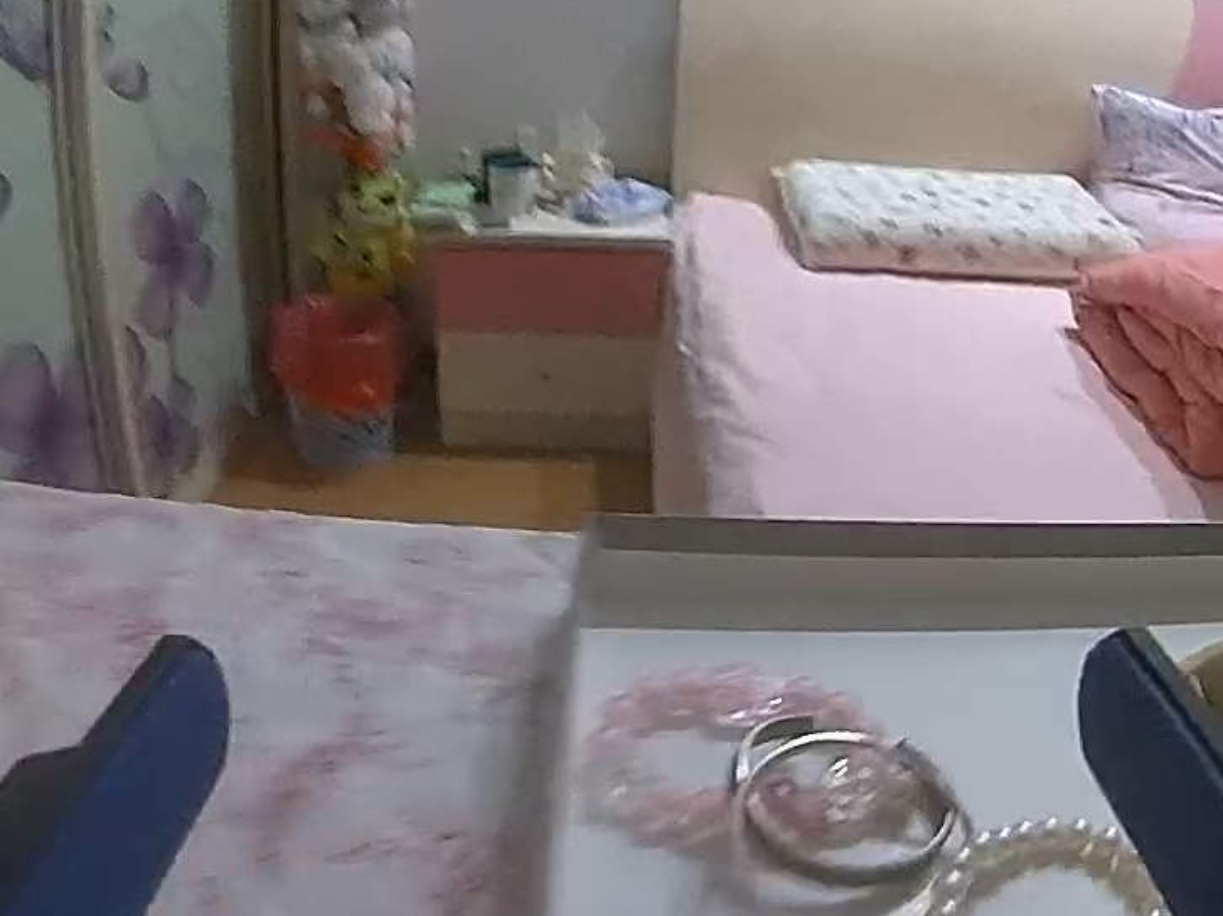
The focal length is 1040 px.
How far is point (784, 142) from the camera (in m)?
2.122
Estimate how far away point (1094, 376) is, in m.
1.418
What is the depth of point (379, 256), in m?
2.024
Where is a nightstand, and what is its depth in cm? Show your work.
Pixel: (543, 305)
Opposite edges: (541, 447), (546, 214)
Span in the image = sqrt((546 - 541)**2 + (447 - 214)**2) = 233 px
Real span ~ 46.4 cm
Distance from the camera = focal length * real span / span in the image = 1040 * 46.4 / 233 = 207.1 cm
